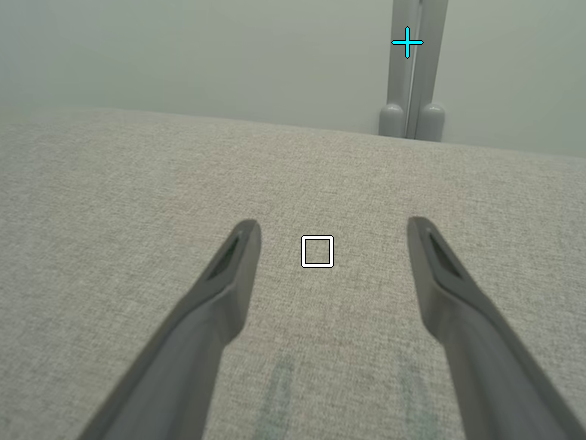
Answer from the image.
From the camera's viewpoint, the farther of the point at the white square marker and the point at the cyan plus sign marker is the point at the cyan plus sign marker.
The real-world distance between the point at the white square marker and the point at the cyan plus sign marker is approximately 0.43 m.
